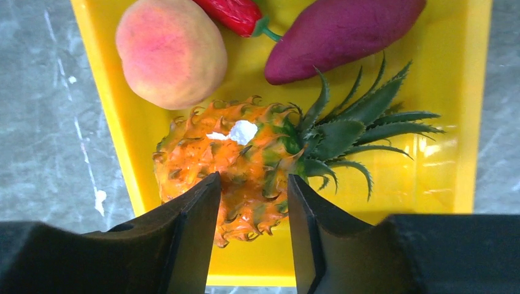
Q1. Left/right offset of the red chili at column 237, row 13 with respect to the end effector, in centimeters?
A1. left 1.4

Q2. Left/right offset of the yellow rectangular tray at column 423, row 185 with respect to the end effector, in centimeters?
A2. right 13.7

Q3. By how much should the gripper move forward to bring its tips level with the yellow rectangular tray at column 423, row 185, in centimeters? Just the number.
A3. 3.5

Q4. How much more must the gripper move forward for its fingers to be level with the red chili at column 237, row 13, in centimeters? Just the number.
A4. 11.1

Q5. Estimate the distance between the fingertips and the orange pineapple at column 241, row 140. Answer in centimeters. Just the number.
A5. 2.3

